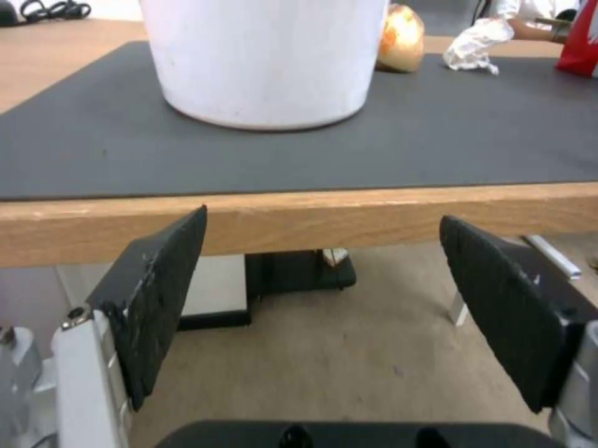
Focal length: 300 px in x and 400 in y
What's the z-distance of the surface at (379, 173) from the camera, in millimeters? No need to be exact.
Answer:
It's about 195 millimeters away.
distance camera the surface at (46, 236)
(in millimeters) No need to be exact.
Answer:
Roughly 161 millimeters from the viewpoint.
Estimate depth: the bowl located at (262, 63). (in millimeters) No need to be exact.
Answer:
I'd estimate 199 millimeters.
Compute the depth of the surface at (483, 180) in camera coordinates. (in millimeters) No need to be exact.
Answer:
196 millimeters from the camera.
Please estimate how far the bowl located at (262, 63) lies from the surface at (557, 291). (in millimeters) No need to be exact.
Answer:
Best guess: 177 millimeters.
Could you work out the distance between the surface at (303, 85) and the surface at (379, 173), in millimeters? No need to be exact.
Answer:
About 71 millimeters apart.
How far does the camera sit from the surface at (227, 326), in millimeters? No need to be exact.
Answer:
The surface at (227, 326) sits about 1096 millimeters away.
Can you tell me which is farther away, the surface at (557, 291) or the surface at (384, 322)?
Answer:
It would be the surface at (384, 322).
